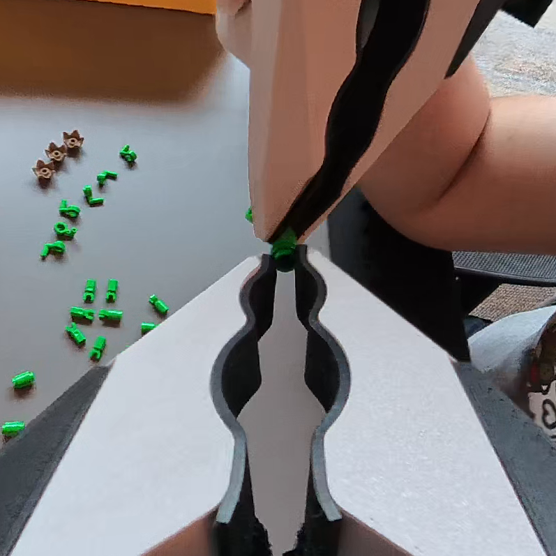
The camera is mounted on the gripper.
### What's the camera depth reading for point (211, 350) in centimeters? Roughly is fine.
10

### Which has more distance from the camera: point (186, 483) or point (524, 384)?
point (524, 384)

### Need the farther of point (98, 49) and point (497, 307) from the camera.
point (497, 307)

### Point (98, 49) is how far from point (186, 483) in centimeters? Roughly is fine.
46

